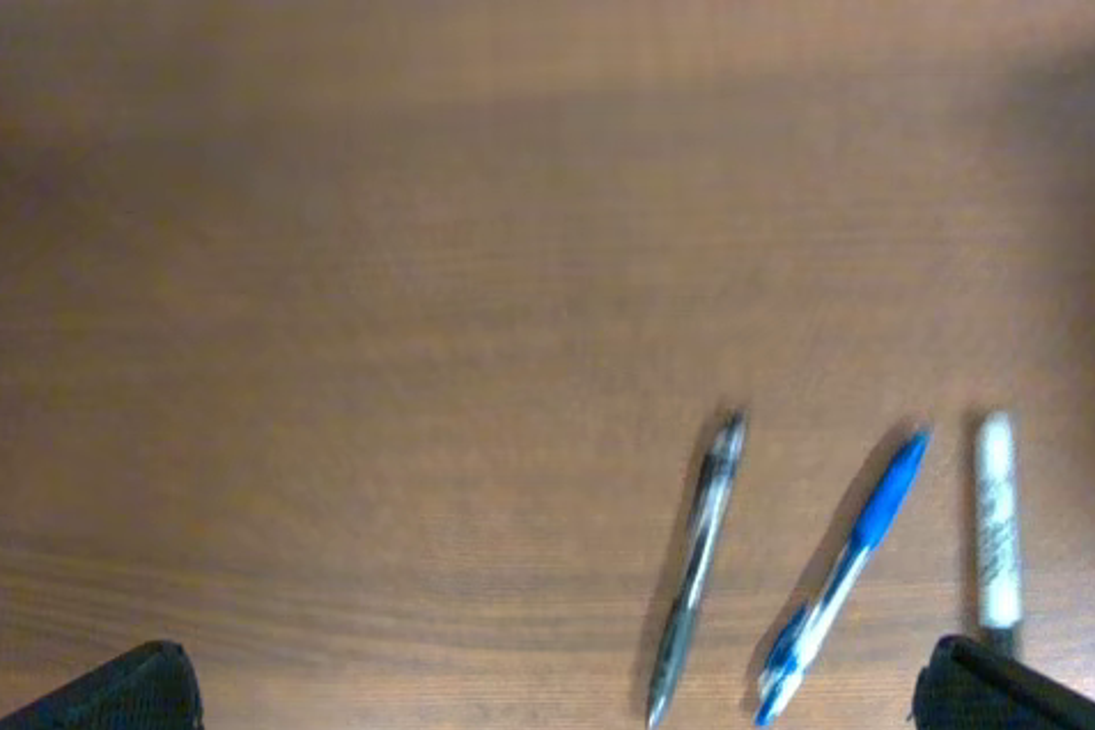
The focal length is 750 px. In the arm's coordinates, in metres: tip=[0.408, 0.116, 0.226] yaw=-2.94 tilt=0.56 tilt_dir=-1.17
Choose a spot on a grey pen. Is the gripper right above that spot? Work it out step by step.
Grey pen: pixel (721, 457)
Spot straight below the gripper: (632, 539)
Offset right in the image ≈ 0.039 m
Offset up in the image ≈ 0.036 m
Image right, in the arm's axes = (cos(yaw), sin(yaw)) = (cos(-2.94), sin(-2.94)) = (-0.980, -0.200)
Image up, in the arm's axes = (-sin(yaw), cos(yaw)) = (0.200, -0.980)
Move = offset right · image right + offset up · image up = 0.039 · (-0.980, -0.200) + 0.036 · (0.200, -0.980) = (-0.031, -0.043) m
Goal = tip + move = (0.408, 0.116) + (-0.031, -0.043) = (0.377, 0.073) m
Length of the move = √((-0.031)² + (-0.043)²) = 0.053 m
Lined up (within 0.02 m)? 0.053 ≥ 0.02, so no
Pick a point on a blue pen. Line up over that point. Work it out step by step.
Blue pen: pixel (800, 641)
Spot straight below the gripper: (632, 539)
Offset right in the image ≈ 0.070 m
Offset up in the image ≈ -0.041 m
Image right, in the arm's axes = (cos(yaw), sin(yaw)) = (cos(-2.94), sin(-2.94)) = (-0.980, -0.200)
Image up, in the arm's axes = (-sin(yaw), cos(yaw)) = (0.200, -0.980)
Move = offset right · image right + offset up · image up = 0.070 · (-0.980, -0.200) + (-0.041) · (0.200, -0.980) = (-0.077, 0.026) m
Goal = tip + move = (0.408, 0.116) + (-0.077, 0.026) = (0.331, 0.142) m
Length of the move = √((-0.077)² + 0.026²) = 0.081 m
Lined up before moving (within 0.02 m)? 0.081 ≥ 0.02, so no
